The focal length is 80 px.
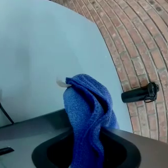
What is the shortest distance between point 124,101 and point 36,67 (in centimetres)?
46.4

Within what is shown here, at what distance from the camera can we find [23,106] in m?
0.137

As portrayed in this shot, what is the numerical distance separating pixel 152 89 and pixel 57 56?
1.439ft

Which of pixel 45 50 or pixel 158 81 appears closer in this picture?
pixel 45 50

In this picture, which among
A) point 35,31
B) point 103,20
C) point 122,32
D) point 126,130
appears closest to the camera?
point 35,31

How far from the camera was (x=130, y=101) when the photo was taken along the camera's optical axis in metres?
0.398

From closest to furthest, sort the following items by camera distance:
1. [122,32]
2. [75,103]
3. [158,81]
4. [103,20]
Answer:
[75,103] → [158,81] → [122,32] → [103,20]

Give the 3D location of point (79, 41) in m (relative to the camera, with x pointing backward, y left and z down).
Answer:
(-0.329, 0.022, -0.193)

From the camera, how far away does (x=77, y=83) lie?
4.10 inches

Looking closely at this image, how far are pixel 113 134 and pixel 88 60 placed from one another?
0.305 metres

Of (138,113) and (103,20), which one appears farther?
(103,20)

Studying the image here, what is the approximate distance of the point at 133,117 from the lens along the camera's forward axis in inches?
17.17

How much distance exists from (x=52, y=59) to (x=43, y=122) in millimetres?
179

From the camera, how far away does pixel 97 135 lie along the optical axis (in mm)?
77

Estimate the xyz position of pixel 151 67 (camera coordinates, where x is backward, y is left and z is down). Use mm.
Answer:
(-343, -381, -97)

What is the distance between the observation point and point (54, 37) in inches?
9.59

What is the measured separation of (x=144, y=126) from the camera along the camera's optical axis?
14.95 inches

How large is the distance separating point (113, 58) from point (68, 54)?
0.367m

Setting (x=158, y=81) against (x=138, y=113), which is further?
(x=138, y=113)

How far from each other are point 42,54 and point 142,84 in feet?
1.674

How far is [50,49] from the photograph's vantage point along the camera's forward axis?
0.222 metres

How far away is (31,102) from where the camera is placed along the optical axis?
0.497 feet

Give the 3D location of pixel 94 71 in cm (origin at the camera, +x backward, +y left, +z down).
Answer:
(-33.4, -4.7, -5.4)
